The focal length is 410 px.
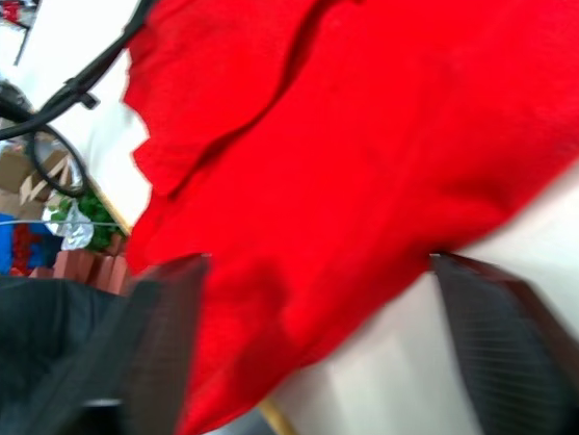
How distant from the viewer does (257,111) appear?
159 mm

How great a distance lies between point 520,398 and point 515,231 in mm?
40

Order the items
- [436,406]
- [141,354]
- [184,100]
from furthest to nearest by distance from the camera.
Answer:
[184,100] > [436,406] > [141,354]

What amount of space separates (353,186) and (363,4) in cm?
6.6

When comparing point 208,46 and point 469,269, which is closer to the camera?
point 469,269

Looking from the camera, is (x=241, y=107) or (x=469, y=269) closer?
(x=469, y=269)

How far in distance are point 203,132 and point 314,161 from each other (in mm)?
63

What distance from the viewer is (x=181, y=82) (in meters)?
0.201

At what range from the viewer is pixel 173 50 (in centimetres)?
21.8

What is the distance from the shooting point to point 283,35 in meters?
0.155

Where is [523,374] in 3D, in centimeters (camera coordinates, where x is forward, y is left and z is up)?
(6.4, -3.8, -2.5)

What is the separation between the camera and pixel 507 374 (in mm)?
68

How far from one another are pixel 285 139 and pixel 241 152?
22mm

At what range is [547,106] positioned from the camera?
81 millimetres

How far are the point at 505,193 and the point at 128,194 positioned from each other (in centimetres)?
21.6

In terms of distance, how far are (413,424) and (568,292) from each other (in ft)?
0.151

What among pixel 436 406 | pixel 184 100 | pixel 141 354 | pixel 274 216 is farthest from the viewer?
pixel 184 100

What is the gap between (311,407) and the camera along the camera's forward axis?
118 millimetres

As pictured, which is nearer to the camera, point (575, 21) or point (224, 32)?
point (575, 21)

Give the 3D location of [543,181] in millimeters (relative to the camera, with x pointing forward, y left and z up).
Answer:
(87, -55, 8)

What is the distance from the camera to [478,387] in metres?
0.079

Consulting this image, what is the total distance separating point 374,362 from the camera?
0.106 meters

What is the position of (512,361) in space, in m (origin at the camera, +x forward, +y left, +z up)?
(0.067, -0.038, -0.024)
